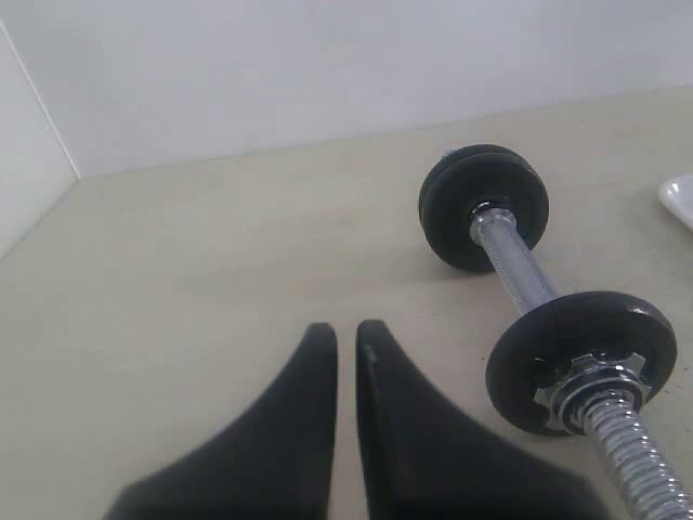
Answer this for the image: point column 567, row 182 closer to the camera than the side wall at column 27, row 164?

Yep.

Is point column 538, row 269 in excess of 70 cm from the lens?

Nope.

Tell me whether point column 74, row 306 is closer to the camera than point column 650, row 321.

Nope.

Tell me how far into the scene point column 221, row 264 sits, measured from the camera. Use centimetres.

48.2 cm.

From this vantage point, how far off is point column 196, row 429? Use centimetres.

32.8 cm.

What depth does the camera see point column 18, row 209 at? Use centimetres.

60.2 cm.

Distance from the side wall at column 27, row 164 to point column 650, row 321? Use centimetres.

64.4 cm.

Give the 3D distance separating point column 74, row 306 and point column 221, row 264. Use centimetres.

12.9 cm.

